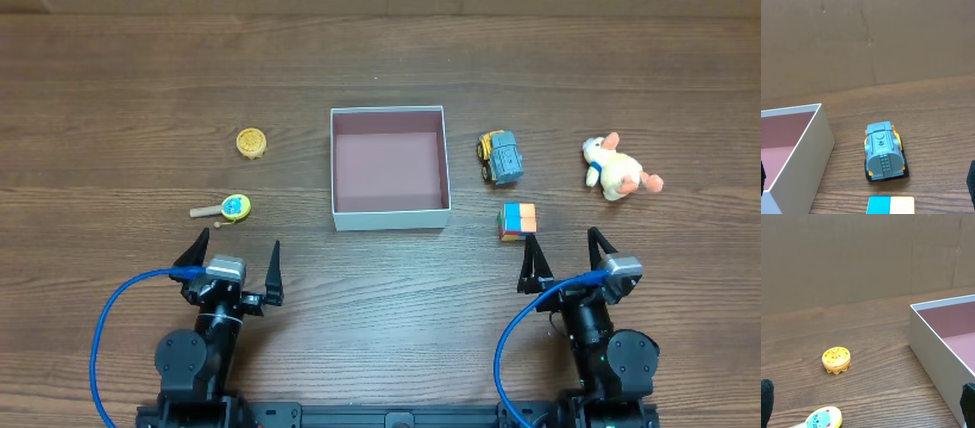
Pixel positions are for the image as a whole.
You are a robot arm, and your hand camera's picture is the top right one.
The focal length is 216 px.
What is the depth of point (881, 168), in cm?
29.1
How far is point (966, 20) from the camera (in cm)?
52.1
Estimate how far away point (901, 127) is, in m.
0.437
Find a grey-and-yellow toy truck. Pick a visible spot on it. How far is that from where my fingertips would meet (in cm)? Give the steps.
Where the fingertips would meet: at (862, 172), depth ≈ 9.5 cm
Grey-and-yellow toy truck: at (884, 150), depth ≈ 28.5 cm
Ahead = object depth - fingertip depth = 28.5 - 9.5 = 19.0 cm
Right of the fingertips ≈ 2.9 cm
Down from the fingertips ≈ 4.1 cm
Distance = √(ahead² + right² + down²) = √(19.0² + 2.9² + 4.1²) = 19.7 cm
